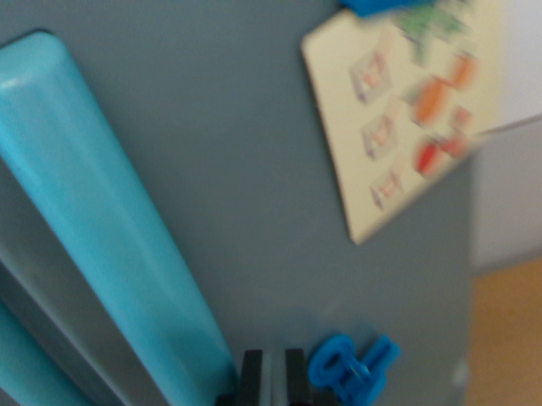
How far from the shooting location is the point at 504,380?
1.555 ft

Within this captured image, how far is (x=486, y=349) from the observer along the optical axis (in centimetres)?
50.0

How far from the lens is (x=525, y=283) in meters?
0.541

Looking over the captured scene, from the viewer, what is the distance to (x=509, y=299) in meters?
0.533

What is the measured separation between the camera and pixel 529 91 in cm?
43.7

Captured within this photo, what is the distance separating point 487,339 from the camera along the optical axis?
50.7 centimetres
